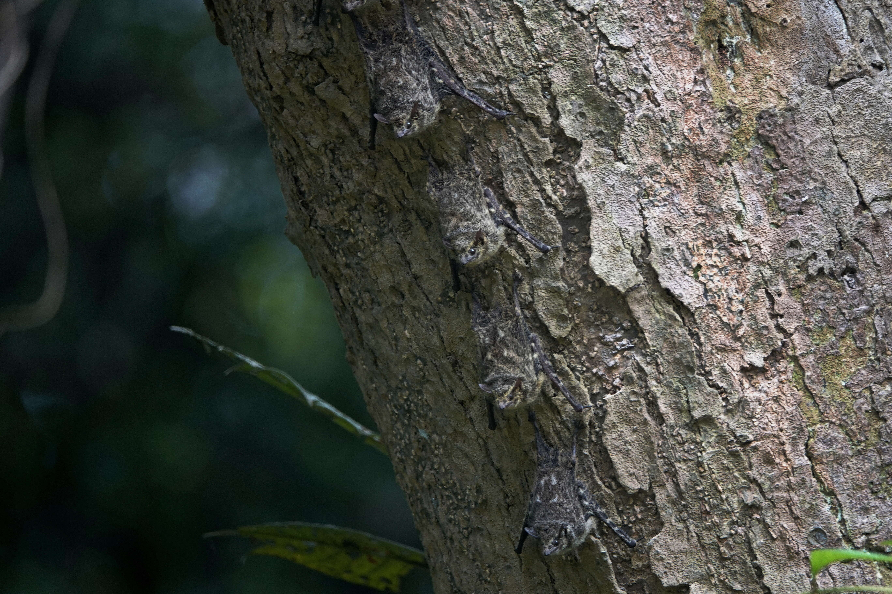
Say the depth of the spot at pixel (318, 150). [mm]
398mm
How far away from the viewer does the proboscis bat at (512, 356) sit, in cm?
36.0cm
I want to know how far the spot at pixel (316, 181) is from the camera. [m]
0.405m
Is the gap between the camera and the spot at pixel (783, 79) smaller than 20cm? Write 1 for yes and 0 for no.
0
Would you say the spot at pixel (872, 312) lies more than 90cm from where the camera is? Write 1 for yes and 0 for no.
0
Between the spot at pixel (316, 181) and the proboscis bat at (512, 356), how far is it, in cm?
12.0cm
